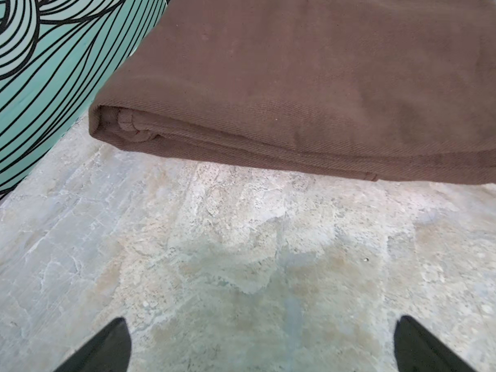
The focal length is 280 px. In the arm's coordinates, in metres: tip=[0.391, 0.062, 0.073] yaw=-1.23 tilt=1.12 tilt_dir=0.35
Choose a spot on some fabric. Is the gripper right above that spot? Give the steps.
Fabric: pixel (285, 72)
Spot straight below the gripper: (261, 353)
Gap right in the image ≈ 0.023 m
Gap up in the image ≈ 0.197 m
Image right, in the arm's axes = (cos(yaw), sin(yaw)) = (cos(-1.23), sin(-1.23)) = (0.334, -0.942)
Image up, in the arm's axes = (-sin(yaw), cos(yaw)) = (0.942, 0.334)
Move = gap right * image right + gap up * image up = 0.023 * (0.334, -0.942) + 0.197 * (0.942, 0.334) = (0.193, 0.044) m
Target = tip + move = (0.391, 0.062) + (0.193, 0.044) = (0.584, 0.106) m
Distance to move = sqrt(0.193^2 + 0.044^2) = 0.198 m
Lined up (within 0.02 m)? 0.198 >= 0.02, so no
